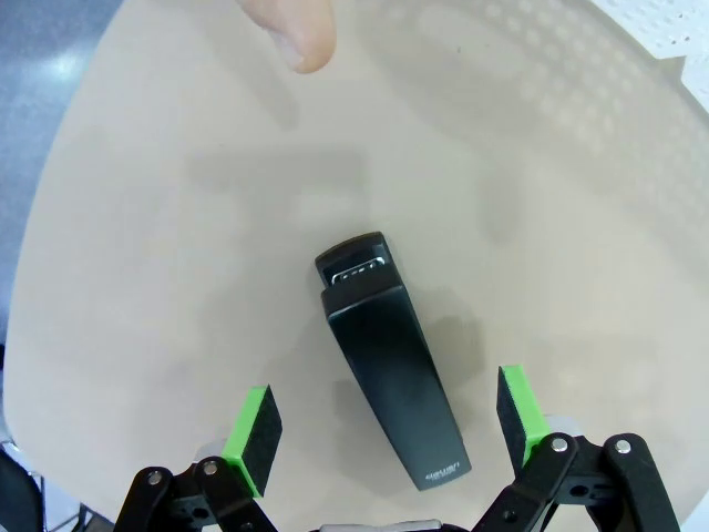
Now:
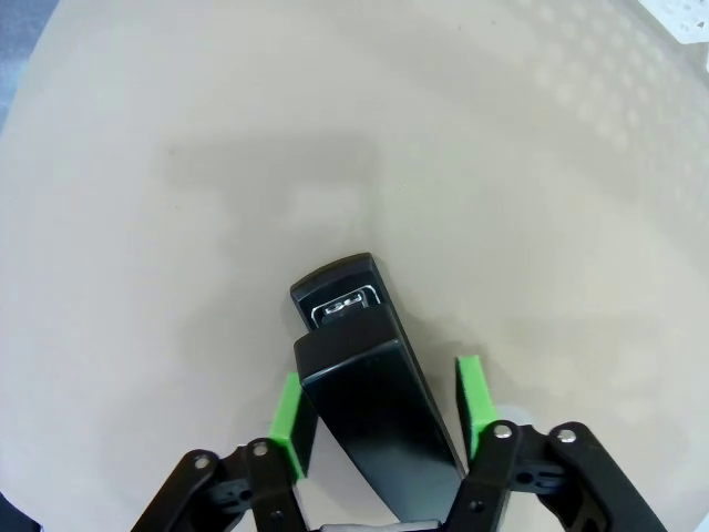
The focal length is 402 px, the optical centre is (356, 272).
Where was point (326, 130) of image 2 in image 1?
[349, 132]
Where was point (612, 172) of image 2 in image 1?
[590, 172]
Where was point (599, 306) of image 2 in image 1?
[581, 288]
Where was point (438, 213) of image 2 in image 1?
[439, 203]
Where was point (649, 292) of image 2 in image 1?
[627, 278]
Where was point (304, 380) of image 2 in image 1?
[329, 317]
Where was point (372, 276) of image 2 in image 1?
[382, 250]
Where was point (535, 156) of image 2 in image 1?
[522, 158]
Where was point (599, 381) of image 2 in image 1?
[584, 358]
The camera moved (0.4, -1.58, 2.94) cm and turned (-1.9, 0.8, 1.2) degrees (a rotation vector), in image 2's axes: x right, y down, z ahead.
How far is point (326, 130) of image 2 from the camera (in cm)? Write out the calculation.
In image 1: (349, 132)
Lens distortion: too large to triangulate
Depth: about 13.6 cm
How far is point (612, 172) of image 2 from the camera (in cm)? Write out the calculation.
In image 1: (590, 172)
Lens distortion: too large to triangulate
Depth: about 14.8 cm
